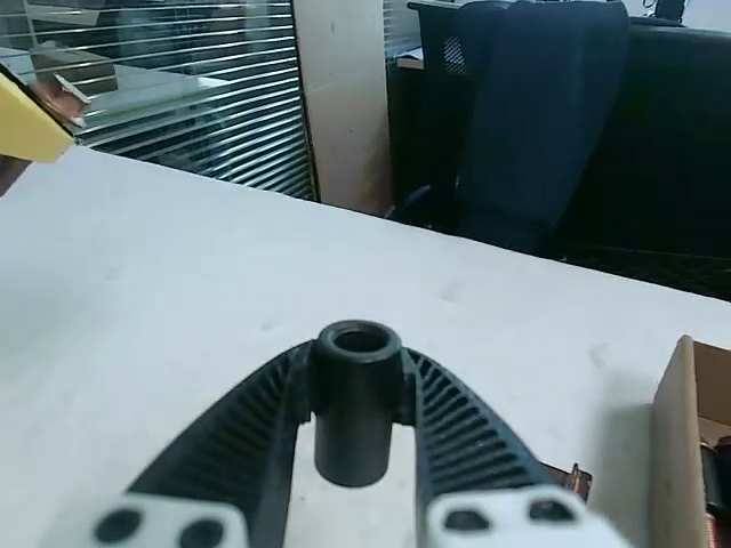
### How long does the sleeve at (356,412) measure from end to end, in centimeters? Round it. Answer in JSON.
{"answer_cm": 4}

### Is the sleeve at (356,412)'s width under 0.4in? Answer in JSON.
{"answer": false}

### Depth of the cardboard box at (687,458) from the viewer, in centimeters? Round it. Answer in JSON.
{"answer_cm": 21}

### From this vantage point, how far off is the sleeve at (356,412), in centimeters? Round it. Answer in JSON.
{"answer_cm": 12}

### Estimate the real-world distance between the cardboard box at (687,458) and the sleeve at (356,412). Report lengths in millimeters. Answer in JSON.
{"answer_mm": 169}

